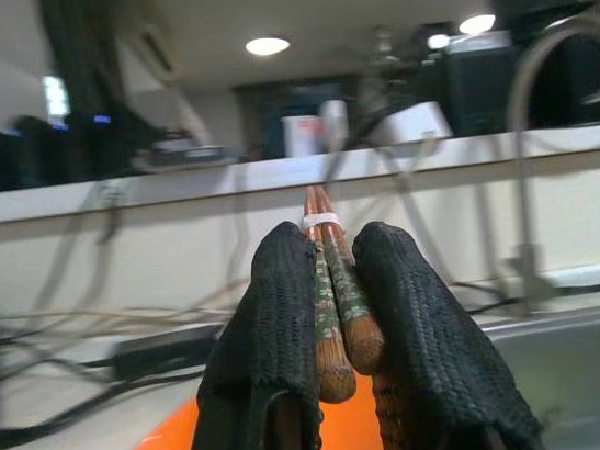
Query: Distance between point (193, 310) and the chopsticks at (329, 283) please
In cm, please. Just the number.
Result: 52.7
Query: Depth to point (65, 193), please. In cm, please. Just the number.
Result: 55.4
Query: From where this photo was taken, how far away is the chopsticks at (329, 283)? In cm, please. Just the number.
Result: 8.6
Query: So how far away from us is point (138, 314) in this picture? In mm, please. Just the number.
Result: 577
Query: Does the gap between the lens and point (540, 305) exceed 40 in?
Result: Nope
